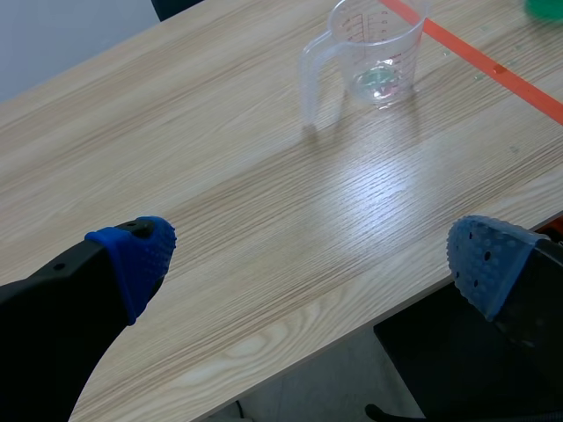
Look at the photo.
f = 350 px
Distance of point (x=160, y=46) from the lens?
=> Approx. 547 mm.
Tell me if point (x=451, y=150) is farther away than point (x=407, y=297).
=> Yes.
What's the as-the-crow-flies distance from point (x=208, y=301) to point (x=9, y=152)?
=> Approx. 413 mm.
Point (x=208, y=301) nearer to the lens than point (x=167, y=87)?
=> Yes.
